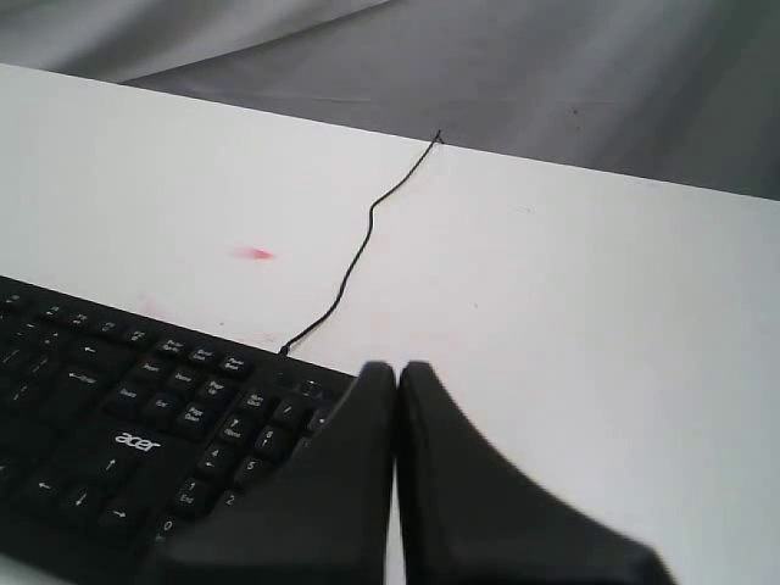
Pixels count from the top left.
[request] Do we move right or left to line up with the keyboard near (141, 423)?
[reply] Pretty sure it's left.
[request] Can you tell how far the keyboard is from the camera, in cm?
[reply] Maybe 29.6 centimetres.
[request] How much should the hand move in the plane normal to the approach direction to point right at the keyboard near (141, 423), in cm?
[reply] The gripper should go 12.1 centimetres to the left and 10.1 centimetres down.
